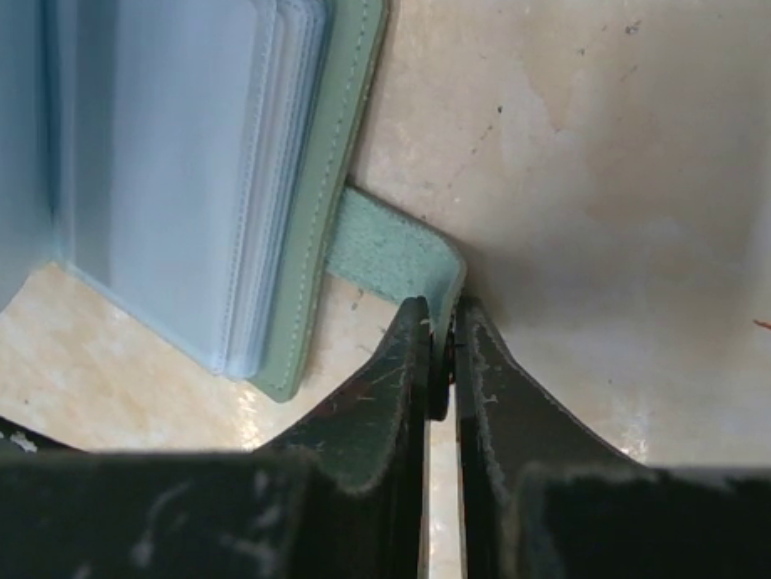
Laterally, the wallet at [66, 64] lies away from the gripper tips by 8.4 centimetres left.
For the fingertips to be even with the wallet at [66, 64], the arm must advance 4.5 centimetres.
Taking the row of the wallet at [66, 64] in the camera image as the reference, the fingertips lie below it.
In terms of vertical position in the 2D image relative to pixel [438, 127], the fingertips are further down.
